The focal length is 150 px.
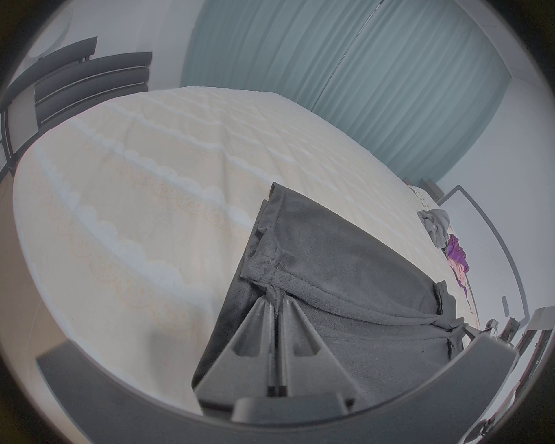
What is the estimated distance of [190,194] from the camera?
0.121 meters

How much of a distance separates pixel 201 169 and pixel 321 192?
6.62 inches

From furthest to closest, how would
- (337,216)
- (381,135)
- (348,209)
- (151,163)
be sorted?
(381,135) → (348,209) → (337,216) → (151,163)

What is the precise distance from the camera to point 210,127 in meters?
0.206

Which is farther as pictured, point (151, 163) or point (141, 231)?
point (151, 163)

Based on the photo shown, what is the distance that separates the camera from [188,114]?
0.211 meters

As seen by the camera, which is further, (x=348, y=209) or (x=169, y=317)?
(x=348, y=209)

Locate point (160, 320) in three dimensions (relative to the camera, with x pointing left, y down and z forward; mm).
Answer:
(66, 56, 63)

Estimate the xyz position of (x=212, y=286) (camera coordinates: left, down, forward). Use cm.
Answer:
(4.2, 4.1, 8.9)

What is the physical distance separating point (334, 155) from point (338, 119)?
1242 millimetres

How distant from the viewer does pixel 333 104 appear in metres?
1.142

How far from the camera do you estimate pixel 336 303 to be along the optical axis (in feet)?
0.344

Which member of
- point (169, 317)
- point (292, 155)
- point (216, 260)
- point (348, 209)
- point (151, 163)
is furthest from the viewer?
point (292, 155)

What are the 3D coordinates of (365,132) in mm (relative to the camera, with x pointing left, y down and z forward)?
(-892, -893, 1223)

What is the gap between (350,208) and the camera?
0.239 m

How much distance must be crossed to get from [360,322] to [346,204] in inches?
7.20

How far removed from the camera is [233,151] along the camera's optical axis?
0.627 feet

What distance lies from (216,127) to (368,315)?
0.321 meters

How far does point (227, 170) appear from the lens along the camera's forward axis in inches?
6.36

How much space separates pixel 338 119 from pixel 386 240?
1.484 meters

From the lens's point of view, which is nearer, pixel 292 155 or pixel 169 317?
pixel 169 317

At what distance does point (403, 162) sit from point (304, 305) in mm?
1946

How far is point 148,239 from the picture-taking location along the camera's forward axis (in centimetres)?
8.5
